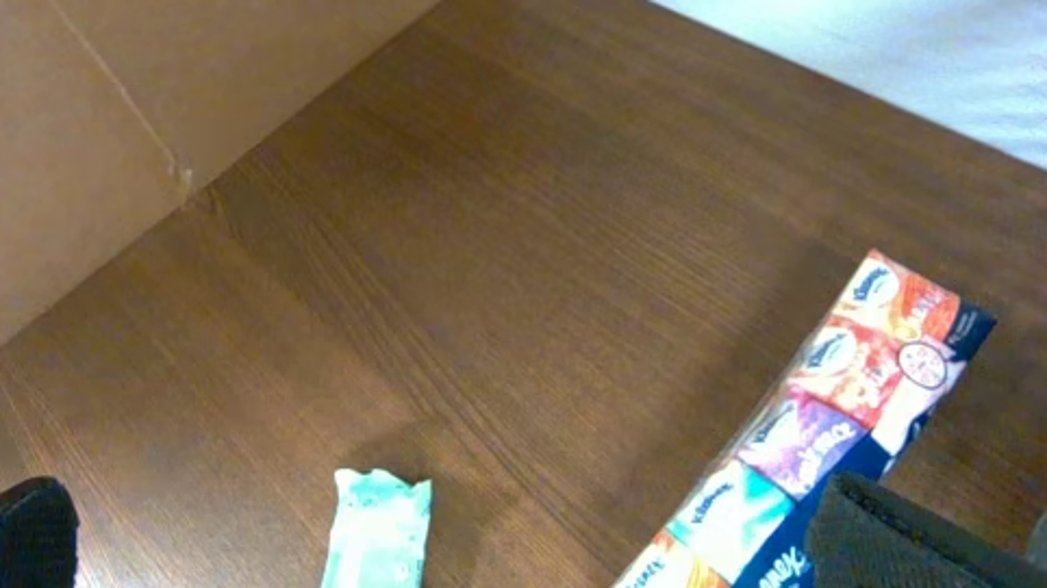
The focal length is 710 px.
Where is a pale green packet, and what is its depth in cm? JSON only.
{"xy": [372, 569], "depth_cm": 38.8}
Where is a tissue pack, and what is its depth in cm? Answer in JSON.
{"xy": [796, 461], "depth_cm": 36.0}
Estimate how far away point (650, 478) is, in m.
0.427
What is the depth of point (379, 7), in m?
0.653
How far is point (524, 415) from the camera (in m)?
0.461
